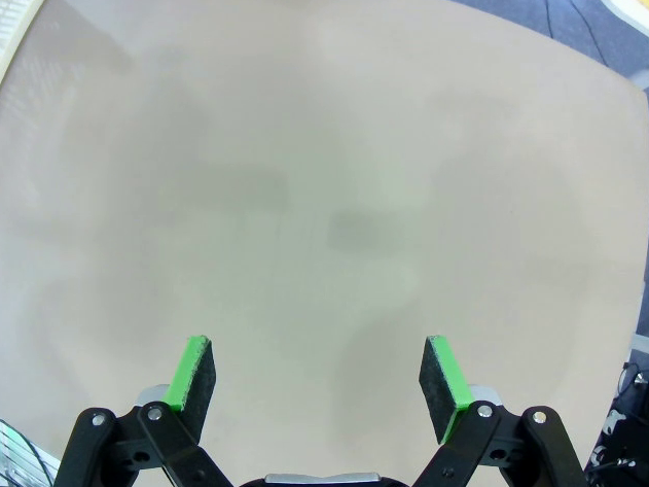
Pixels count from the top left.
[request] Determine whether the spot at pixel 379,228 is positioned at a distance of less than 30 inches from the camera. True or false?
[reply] true
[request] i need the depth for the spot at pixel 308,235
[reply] 12.1 inches
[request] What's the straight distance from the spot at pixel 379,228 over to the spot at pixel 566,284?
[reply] 7.5 inches
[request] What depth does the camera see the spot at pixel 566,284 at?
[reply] 11.8 inches
